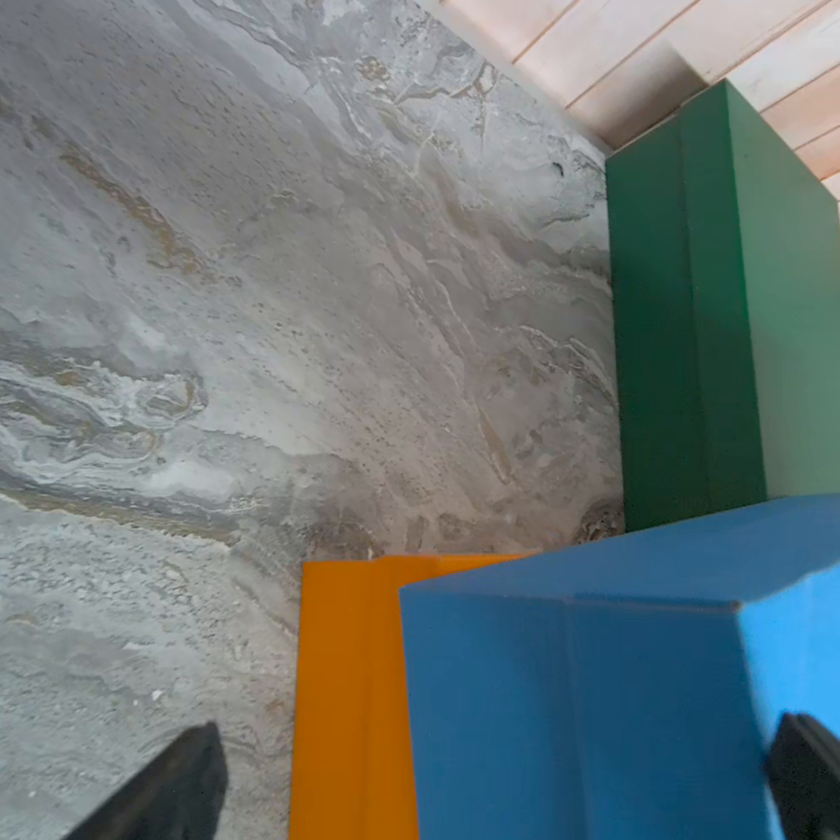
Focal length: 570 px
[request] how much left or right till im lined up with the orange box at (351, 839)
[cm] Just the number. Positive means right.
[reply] -5.7
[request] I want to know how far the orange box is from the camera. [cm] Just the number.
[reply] 22.0
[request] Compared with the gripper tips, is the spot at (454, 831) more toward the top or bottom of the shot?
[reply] bottom
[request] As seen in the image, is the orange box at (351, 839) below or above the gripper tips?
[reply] below
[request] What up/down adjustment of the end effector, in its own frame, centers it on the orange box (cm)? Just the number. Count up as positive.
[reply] -14.6
